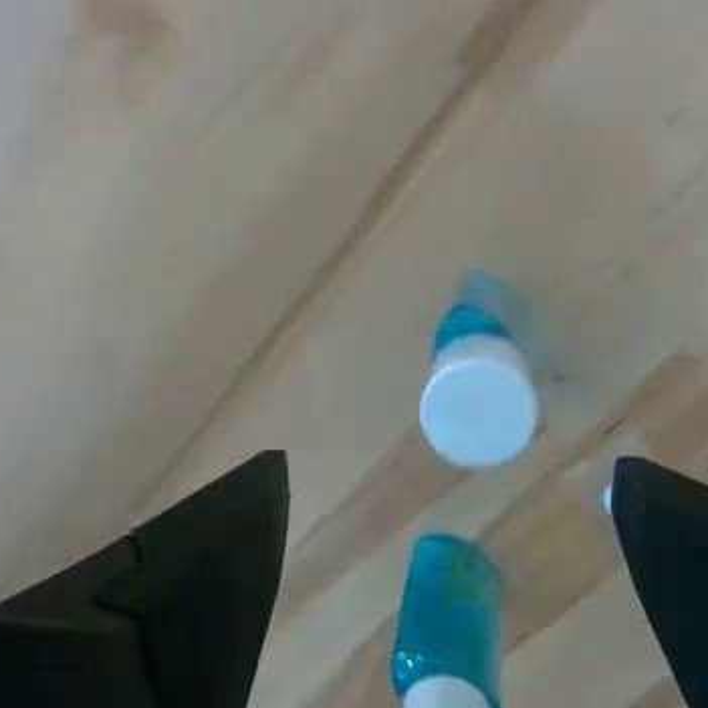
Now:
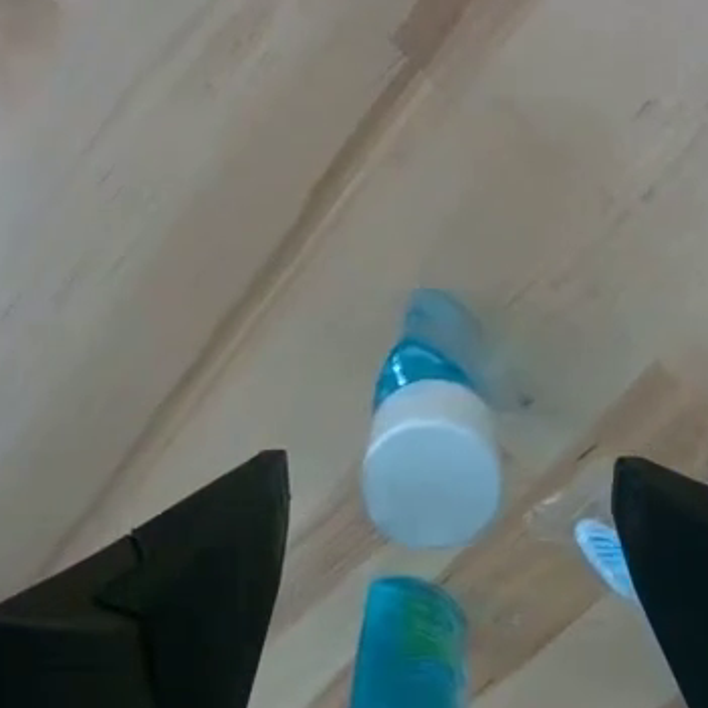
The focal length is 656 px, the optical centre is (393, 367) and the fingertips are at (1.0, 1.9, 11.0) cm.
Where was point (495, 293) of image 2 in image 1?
[538, 277]
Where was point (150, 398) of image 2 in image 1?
[226, 369]
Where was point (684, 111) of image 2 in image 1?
out of view
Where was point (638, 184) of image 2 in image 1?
[667, 185]
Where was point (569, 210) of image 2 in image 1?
[605, 207]
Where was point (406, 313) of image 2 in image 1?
[459, 287]
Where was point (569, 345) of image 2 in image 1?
[602, 328]
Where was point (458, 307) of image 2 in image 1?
[506, 285]
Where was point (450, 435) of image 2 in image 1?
[498, 372]
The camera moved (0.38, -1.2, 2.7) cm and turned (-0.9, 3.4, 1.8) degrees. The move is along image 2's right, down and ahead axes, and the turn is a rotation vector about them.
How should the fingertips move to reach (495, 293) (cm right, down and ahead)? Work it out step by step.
Same point in image 1: (538, 277)
Lens distortion: small
Corrected for the turn = (538, 277) rotated by (0.9, -3.4, -1.8) degrees = (495, 264)
Disparity in y = 264 − 293 = -29 px
Pixels from centre = 264 − 367 = -103 px
Depth = (focal length × move down − pixels from centre × move ahead) ÷ disparity = (656 × (-1.2) − (-103) × 2.7) ÷ (-29) = (-787.2 − (-278.1)) ÷ (-29) = -509.1 ÷ (-29) = 17.6 cm
Right of the camera = (x − centre x) × depth ÷ focal length = (495 − 393) × 17.6 ÷ 656 = 2.7 cm
Down from the camera = (y − centre y) × depth ÷ focal length = (293 − 367) × 17.6 ÷ 656 = -2.0 cm
From the fingertips = (right, down, depth) − fingertips = (2.7, -2.0, 17.6) − (1.0, 1.9, 11.0) = (1.7, -3.9, 6.6) cm
Would closing now pinch that exact spot? no
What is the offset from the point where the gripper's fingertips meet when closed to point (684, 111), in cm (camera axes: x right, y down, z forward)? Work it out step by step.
Same point in image 1: out of view, so can't triangulate
Depth by eye ≈ 16.5 cm
Right of the camera = (x − centre x) × depth ÷ focal length = (684 − 393) × 16.5 ÷ 656 = 7.3 cm
Down from the camera = (y − centre y) × depth ÷ focal length = (111 − 367) × 16.5 ÷ 656 = -6.4 cm
From the fingertips = (right, down, depth) − fingertips = (7.3, -6.4, 16.5) − (1.0, 1.9, 11.0) = (6.3, -8.3, 5.5) cm
Would closing now pinch that exact spot? no
